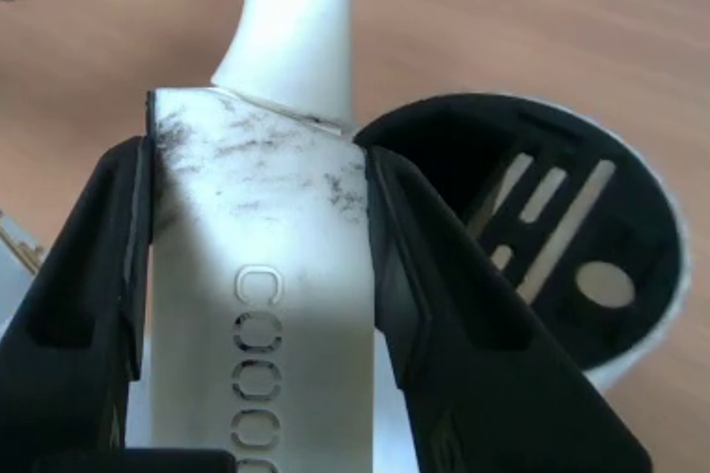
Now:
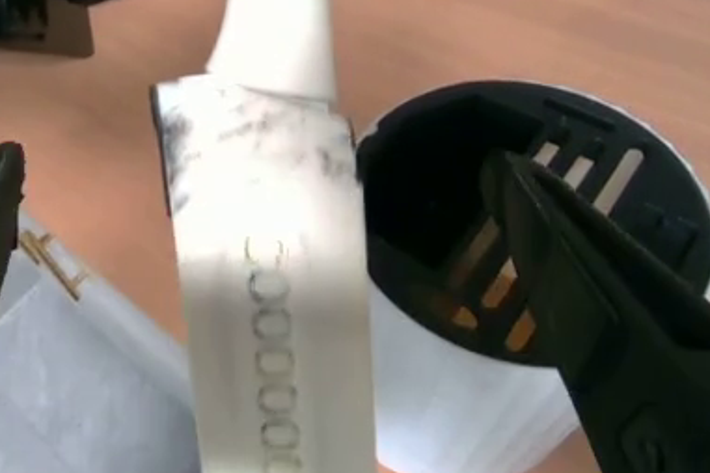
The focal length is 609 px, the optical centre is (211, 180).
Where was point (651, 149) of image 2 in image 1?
[622, 161]
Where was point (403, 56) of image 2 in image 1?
[392, 64]
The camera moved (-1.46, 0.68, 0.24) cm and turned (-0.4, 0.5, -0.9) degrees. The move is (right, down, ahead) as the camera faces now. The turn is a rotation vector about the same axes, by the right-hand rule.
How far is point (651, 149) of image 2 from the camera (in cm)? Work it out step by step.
In image 1: (622, 161)
Lens distortion: small
Corrected for the turn = (622, 161) rotated by (0.4, -0.5, 0.9) degrees = (615, 163)
Shift in x = 615 - 651 = -36 px
Pixels from centre = 615 - 211 = 404 px
Depth = (focal length × move right - pixels from centre × move ahead) / shift = (609 × (-1.46) - 404 × 0.24) / (-36) = (-889.14 - 96.96) / (-36) = -986.1 / (-36) = 27.4 cm
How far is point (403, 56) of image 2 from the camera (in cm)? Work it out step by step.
In image 1: (392, 64)
Lens distortion: small
Corrected for the turn = (392, 64) rotated by (0.4, -0.5, 0.9) degrees = (388, 63)
Shift in x = 388 - 403 = -15 px
Pixels from centre = 388 - 211 = 177 px
Depth = (focal length × move right - pixels from centre × move ahead) / shift = (609 × (-1.46) - 177 × 0.24) / (-15) = (-889.14 - 42.48) / (-15) = -931.62 / (-15) = 62.1 cm
